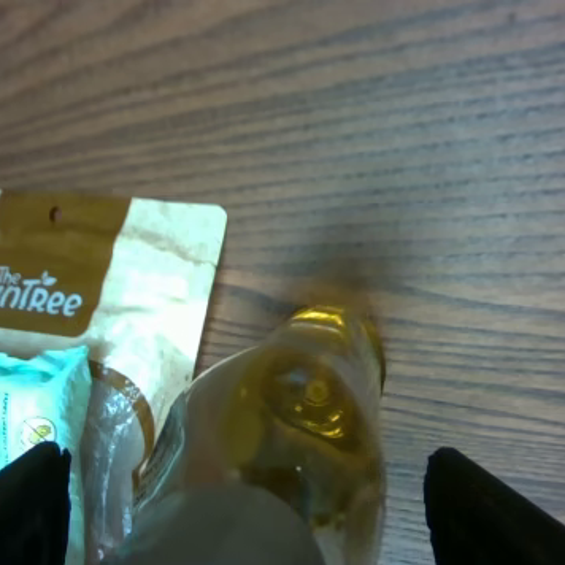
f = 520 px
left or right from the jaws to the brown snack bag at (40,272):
Left.
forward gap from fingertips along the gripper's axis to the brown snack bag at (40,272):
12.9 centimeters.
